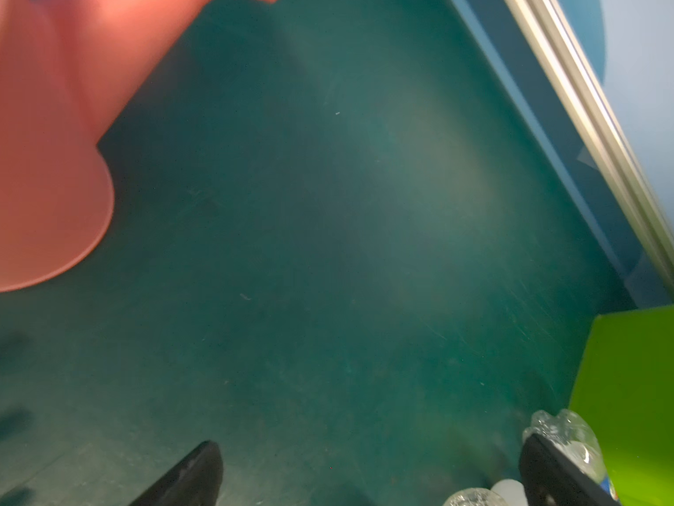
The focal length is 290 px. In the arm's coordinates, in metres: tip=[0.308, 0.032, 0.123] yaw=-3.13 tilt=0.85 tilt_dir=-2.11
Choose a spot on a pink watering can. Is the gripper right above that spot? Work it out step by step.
Pink watering can: pixel (56, 55)
Spot straight below the gripper: (273, 400)
Error right in the image ≈ -0.098 m
Error up in the image ≈ 0.115 m
Image right, in the arm's axes = (cos(yaw), sin(yaw)) = (cos(-3.13), sin(-3.13)) = (-1.000, -0.012)
Image up, in the arm's axes = (-sin(yaw), cos(yaw)) = (0.012, -1.000)
Move = error right × image right + error up × image up = -0.098 × (-1.000, -0.012) + 0.115 × (0.012, -1.000) = (0.099, -0.114) m
New position = tip + move = (0.308, 0.032) + (0.099, -0.114) = (0.407, -0.082) m
Distance to move = √(0.099² + (-0.114)²) = 0.151 m
Lined up (within 0.02 m)? 0.151 ≥ 0.02, so no
